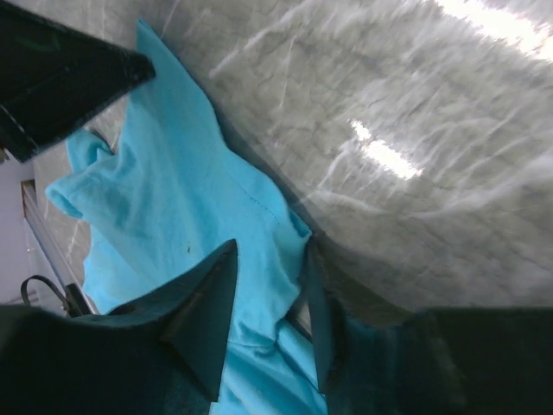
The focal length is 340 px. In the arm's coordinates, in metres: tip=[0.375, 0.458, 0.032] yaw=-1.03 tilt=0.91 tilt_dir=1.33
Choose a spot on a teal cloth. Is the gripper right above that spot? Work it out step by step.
Teal cloth: at (160, 202)
Going straight down, the gripper lands at: (281, 243)
Offset right in the picture ~ -0.100 m
Offset up in the picture ~ 0.002 m
Picture right, in the arm's axes = (cos(yaw), sin(yaw)) = (cos(-1.03), sin(-1.03)) = (0.515, -0.857)
Picture up, in the arm's axes = (-sin(yaw), cos(yaw)) = (0.857, 0.515)
Move = offset right * picture right + offset up * picture up = -0.100 * (0.515, -0.857) + 0.002 * (0.857, 0.515) = (-0.050, 0.087) m
Target = tip + move = (0.375, 0.458) + (-0.050, 0.087) = (0.325, 0.545) m
Distance to move = sqrt((-0.050)**2 + 0.087**2) = 0.100 m
Lined up (within 0.02 m)? 0.100 >= 0.02, so no
